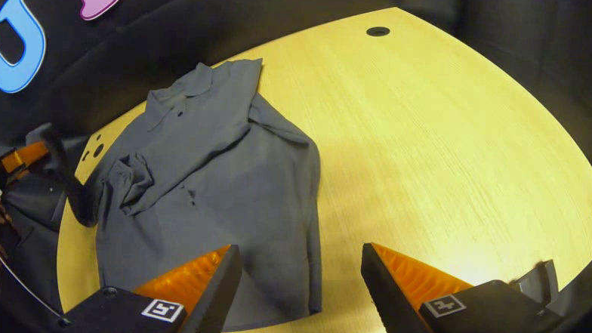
<question>From the camera, how far is the small square tag near <163, 310>?</question>
<answer>~2.5 inches</answer>
<question>Say the depth of the table near <451, 133>.</question>
<answer>~9.9 inches</answer>
<question>Range to the garment near <217, 171>?</question>
<answer>~13.2 inches</answer>
<question>Estimate the camera's range to the spot at <87, 127>.</question>
<answer>~22.8 inches</answer>
<question>is the spot at <270, 325> further away than 20 inches from cam
Write 1 for yes and 0 for no.</question>
<answer>0</answer>
<question>What's the camera depth reading for the spot at <395, 240>?</question>
<answer>~8.4 inches</answer>
<question>If I'm looking through this camera, how far away is the spot at <450, 247>?</question>
<answer>~7.3 inches</answer>
